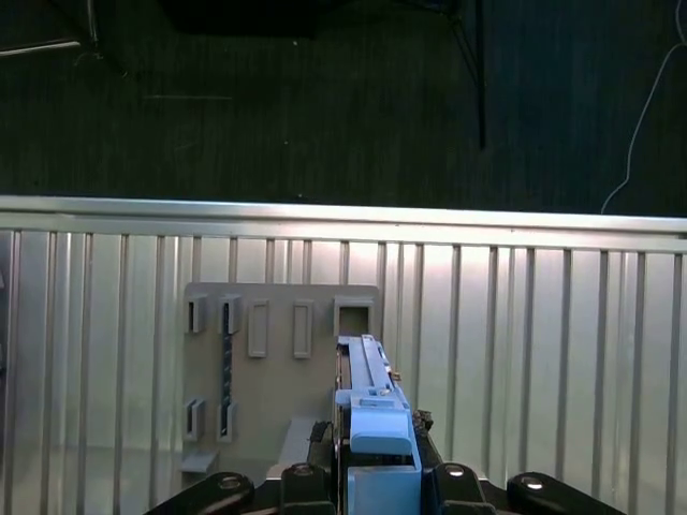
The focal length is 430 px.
Of the spot at pixel column 377, row 122 and the spot at pixel column 540, row 290, which has the smaller depth?
spot at pixel column 540, row 290
please estimate depth for the spot at pixel column 218, row 299
Use centimetres. Round it. Number only.
44
So how much further back is the spot at pixel column 538, row 134 than the spot at pixel column 653, row 350, then (centimetres)? Round it. Number only.
80
Need depth of the spot at pixel column 61, row 131 from the camera. Use centimetres. Round it. Number only.
126
